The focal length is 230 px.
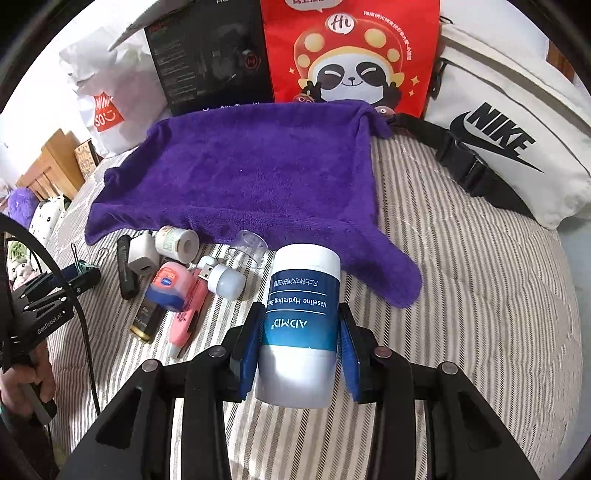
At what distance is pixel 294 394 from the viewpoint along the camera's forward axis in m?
0.084

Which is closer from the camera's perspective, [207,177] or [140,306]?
[140,306]

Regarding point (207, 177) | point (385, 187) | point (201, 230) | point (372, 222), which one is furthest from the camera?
point (207, 177)

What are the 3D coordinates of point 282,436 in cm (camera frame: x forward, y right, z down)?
(11.2, -1.2, 12.1)

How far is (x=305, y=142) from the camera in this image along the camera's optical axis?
0.258 meters

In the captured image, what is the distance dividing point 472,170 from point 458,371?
0.232 meters

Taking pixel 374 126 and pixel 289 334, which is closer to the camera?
pixel 289 334

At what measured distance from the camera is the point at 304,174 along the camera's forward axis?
22.7 cm

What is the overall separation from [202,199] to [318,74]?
0.740ft

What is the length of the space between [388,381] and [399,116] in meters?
0.319

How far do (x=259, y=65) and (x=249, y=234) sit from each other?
0.907ft

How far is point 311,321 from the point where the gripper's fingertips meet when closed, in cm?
3.4

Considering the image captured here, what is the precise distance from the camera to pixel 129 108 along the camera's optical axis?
0.845 ft

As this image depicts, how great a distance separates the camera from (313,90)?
0.261 metres

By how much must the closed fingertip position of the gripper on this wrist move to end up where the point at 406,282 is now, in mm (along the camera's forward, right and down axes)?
(13, 72, -15)

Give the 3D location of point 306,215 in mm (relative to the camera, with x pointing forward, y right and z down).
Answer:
(198, 5, -31)

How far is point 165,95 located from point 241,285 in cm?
39.8

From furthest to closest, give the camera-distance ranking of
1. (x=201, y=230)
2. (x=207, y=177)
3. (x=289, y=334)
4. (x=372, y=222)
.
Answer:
(x=207, y=177) → (x=201, y=230) → (x=372, y=222) → (x=289, y=334)

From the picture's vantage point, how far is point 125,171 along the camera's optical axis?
0.238 metres

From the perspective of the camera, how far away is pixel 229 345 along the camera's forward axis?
0.273 feet

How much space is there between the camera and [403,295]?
0.145 metres

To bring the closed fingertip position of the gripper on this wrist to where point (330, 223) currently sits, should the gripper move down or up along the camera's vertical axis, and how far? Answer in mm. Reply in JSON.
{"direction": "up", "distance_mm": 55}

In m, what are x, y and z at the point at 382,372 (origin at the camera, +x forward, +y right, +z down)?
(0.070, 0.030, 0.044)

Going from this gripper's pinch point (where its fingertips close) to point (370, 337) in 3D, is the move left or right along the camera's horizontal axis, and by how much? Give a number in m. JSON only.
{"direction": "right", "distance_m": 0.030}

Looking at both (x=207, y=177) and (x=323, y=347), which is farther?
(x=207, y=177)

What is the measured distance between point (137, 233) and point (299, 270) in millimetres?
218

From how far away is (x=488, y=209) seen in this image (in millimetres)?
197
